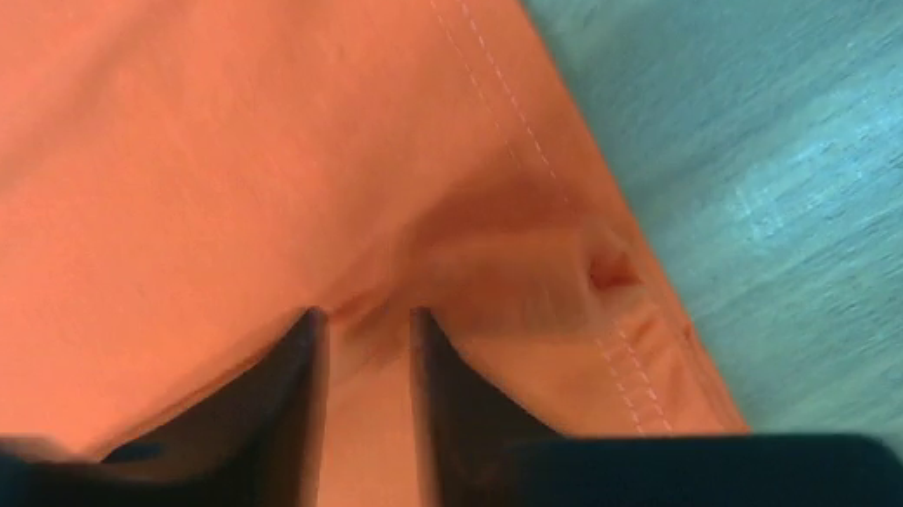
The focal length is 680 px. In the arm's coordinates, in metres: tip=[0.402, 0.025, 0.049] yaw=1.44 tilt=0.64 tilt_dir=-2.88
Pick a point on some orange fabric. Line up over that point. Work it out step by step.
Orange fabric: at (186, 79)
Going straight down, the gripper lands at: (403, 276)
Gap right in the picture ≈ -0.058 m
Gap up in the picture ≈ 0.050 m
Picture right, in the arm's axes = (cos(yaw), sin(yaw)) = (cos(1.44), sin(1.44)) = (0.130, 0.991)
Picture up, in the arm's axes = (-sin(yaw), cos(yaw)) = (-0.991, 0.130)
Move = gap right × picture right + gap up × picture up = -0.058 × (0.130, 0.991) + 0.050 × (-0.991, 0.130) = (-0.057, -0.051) m
Goal = tip + move = (0.402, 0.025) + (-0.057, -0.051) = (0.345, -0.026) m
Distance to move = √((-0.057)² + (-0.051)²) = 0.076 m
Lined up before moving (within 0.02 m)? 0.076 ≥ 0.02, so no
